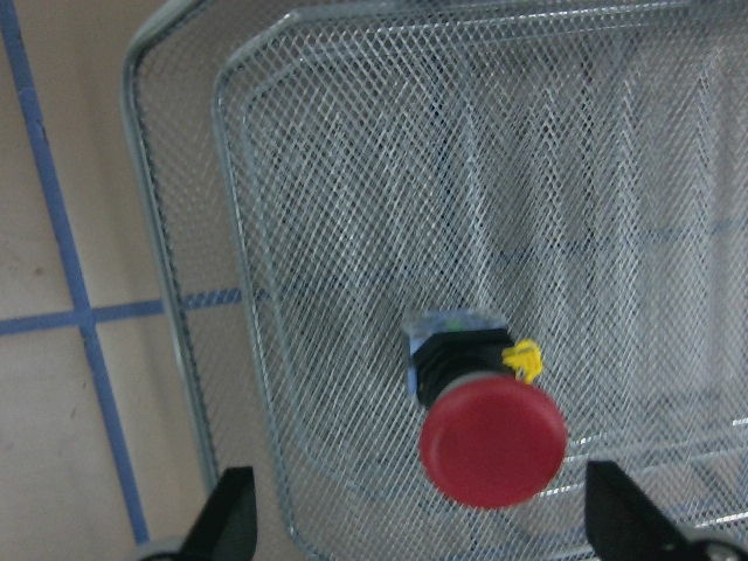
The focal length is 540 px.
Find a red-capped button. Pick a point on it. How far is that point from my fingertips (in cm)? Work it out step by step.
Where the fingertips would meet: at (416, 476), depth ≈ 16.0 cm
Red-capped button: at (492, 443), depth ≈ 14.2 cm
Forward = object depth − fingertip depth = 14.2 − 16.0 = -1.8 cm
Right of the fingertips ≈ 1.8 cm
Down from the fingertips ≈ -1.5 cm
Total distance = √(forward² + right² + down²) = √((-1.8)² + 1.8² + (-1.5)²) = 3.0 cm
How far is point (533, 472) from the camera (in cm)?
14.3
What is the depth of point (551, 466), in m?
0.143
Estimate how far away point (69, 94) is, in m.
0.308
